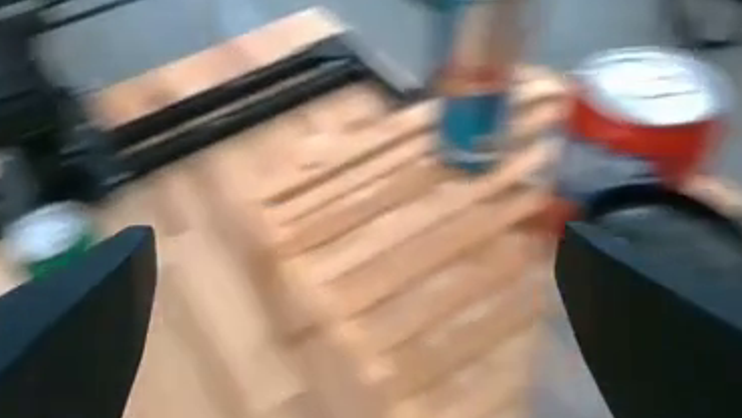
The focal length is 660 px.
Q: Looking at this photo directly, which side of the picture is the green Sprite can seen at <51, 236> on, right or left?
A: left
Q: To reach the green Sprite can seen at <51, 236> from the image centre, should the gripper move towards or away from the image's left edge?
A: towards
